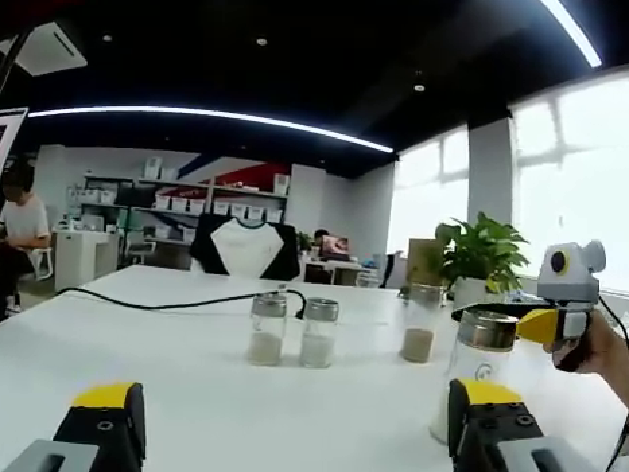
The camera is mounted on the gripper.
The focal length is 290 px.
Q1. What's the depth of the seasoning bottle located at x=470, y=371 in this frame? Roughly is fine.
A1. 19 centimetres

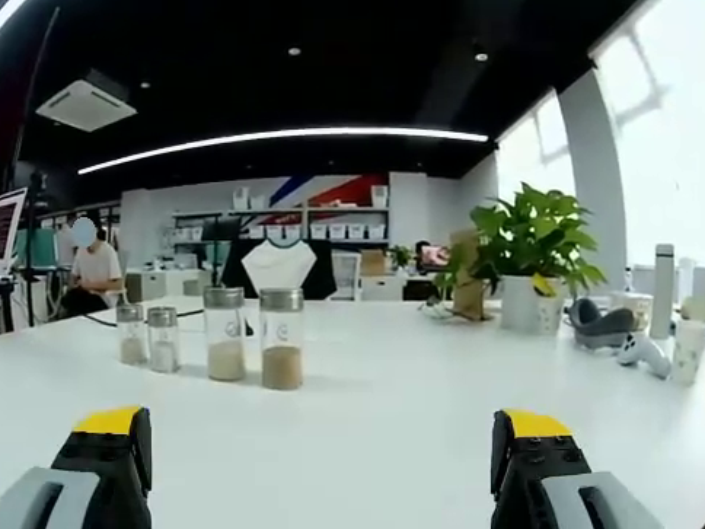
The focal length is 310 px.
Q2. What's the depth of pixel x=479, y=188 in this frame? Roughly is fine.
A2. 437 centimetres

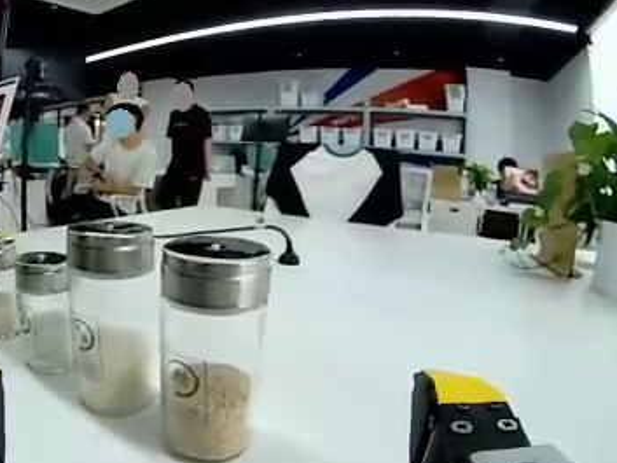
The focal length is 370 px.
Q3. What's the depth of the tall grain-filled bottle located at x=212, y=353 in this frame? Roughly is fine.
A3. 16 centimetres

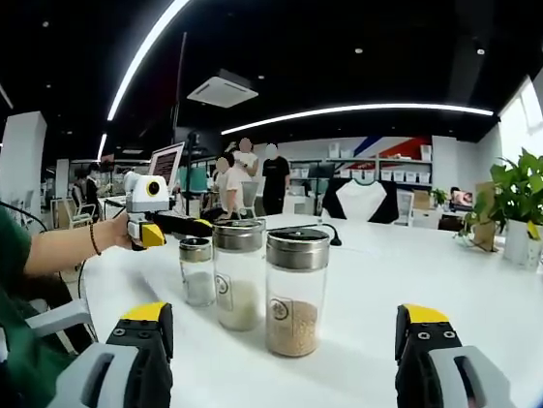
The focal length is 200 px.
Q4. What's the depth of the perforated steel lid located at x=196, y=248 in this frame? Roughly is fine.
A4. 24 centimetres

